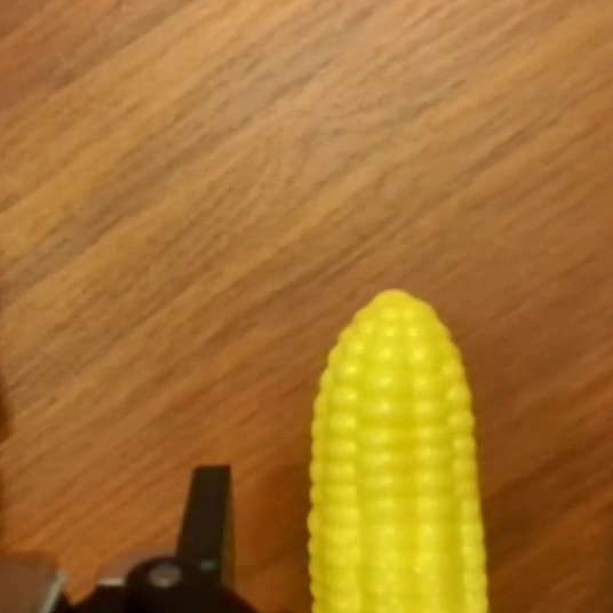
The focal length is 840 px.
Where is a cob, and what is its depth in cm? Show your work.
Pixel: (397, 542)
Opposite edges: (311, 494), (477, 487)
Apparent size = √((477 − 311)² + (494 − 487)²) = 166 px
True size ≈ 3.1 cm
Depth = focal length × true size / apparent size = 840 × 3.1 / 166 = 15.7 cm
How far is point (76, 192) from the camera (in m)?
0.18
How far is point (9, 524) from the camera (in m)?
0.19
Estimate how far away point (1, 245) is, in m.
0.18
